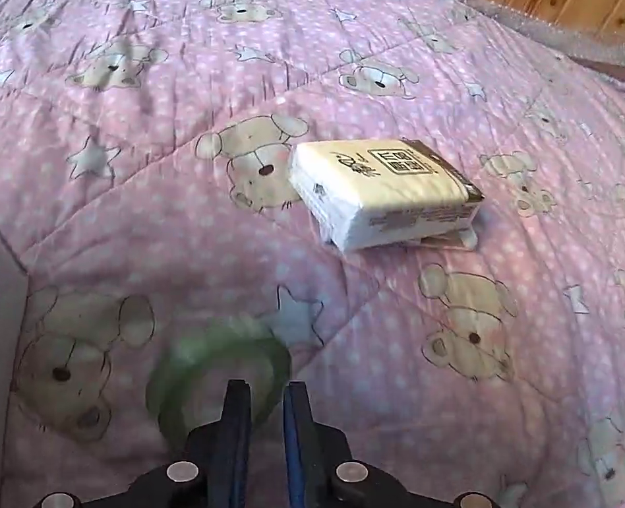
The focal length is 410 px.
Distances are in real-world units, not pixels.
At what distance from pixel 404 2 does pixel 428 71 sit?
15.0cm

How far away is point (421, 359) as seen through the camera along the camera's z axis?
16.4cm

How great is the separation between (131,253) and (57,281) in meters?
0.034

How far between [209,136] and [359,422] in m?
0.153

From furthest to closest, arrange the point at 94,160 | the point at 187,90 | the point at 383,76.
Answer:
the point at 383,76 → the point at 187,90 → the point at 94,160

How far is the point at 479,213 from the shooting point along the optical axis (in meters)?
0.220

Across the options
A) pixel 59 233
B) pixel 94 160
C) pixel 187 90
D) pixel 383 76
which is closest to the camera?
pixel 59 233

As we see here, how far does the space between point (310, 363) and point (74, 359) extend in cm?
9.0

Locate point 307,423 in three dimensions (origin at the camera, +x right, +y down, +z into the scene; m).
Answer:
(-0.001, 0.042, 0.094)

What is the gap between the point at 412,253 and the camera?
0.191 m

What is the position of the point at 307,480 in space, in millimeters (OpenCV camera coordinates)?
(0, 46, 74)

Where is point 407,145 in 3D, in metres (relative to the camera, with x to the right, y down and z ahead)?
(0.048, -0.054, 0.194)

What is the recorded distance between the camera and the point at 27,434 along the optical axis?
0.107 meters

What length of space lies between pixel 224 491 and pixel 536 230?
0.233m

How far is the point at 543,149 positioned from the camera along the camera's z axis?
0.939ft

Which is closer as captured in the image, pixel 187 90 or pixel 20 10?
pixel 187 90

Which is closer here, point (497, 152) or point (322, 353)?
point (322, 353)

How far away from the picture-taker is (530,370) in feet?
0.574

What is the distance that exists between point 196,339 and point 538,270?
189mm

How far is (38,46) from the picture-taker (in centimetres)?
21.3

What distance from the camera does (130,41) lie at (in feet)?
0.759

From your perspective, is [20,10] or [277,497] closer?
[277,497]

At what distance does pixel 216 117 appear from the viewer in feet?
0.677
